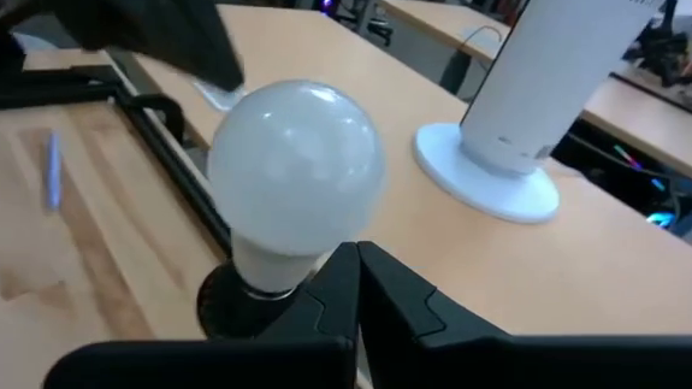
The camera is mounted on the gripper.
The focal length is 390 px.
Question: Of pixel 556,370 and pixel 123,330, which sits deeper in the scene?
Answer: Pixel 123,330 is more distant.

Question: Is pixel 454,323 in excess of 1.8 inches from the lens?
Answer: yes

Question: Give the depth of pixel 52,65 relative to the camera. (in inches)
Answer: Pixel 52,65 sits about 23.9 inches away.

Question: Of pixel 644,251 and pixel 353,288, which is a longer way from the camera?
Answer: Pixel 644,251 is the farther one.

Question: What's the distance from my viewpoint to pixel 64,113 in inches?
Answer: Estimated at 21.0 inches.

